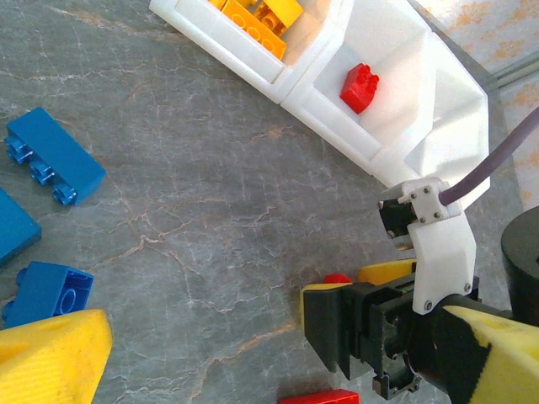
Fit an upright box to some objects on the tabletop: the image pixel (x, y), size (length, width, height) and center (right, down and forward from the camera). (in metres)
- blue toy brick: [53, 156], [0.051, 0.025, 0.031], [-0.121, -0.021, 0.184] m

